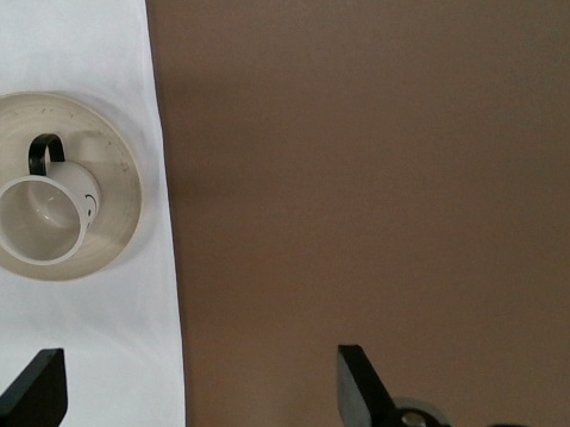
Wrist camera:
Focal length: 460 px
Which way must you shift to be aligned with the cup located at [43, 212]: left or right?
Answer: Left.
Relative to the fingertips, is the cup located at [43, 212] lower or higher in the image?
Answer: Higher.
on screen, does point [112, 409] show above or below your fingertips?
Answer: Below.
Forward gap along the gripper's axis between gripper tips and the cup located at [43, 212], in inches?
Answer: About 15.3 inches.
